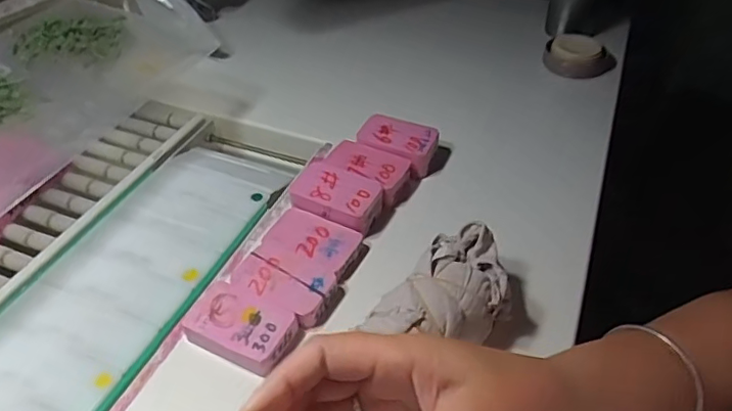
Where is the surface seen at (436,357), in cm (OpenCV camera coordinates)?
(3.1, 6.7, 25.0)

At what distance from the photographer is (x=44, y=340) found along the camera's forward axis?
38.2 cm

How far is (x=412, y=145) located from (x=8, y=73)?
340mm

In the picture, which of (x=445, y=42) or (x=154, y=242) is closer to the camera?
(x=154, y=242)

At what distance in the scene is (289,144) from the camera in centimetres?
56.7

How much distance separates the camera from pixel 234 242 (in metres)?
0.451

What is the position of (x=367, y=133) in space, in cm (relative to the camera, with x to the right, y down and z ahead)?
(0.1, -6.7, 52.5)

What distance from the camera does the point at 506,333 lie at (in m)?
0.392

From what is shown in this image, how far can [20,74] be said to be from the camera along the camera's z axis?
46.2 centimetres

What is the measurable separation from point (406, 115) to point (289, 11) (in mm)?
270

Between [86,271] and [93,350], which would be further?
[86,271]

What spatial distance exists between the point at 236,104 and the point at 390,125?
0.583 ft

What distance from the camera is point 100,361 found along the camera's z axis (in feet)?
1.224

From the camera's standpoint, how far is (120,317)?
0.397m

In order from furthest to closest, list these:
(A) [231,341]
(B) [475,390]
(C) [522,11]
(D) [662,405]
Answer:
(C) [522,11]
(A) [231,341]
(D) [662,405]
(B) [475,390]

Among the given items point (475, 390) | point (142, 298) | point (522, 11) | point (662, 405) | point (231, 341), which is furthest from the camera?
point (522, 11)

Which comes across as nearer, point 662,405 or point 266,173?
point 662,405

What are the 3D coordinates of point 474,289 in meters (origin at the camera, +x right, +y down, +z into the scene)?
(0.070, 0.054, 0.365)

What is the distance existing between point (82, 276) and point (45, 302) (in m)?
0.029

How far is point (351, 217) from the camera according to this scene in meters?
0.448

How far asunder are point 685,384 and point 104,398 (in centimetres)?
34.0

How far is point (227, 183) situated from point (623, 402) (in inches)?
13.90

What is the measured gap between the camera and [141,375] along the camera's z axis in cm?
37.1
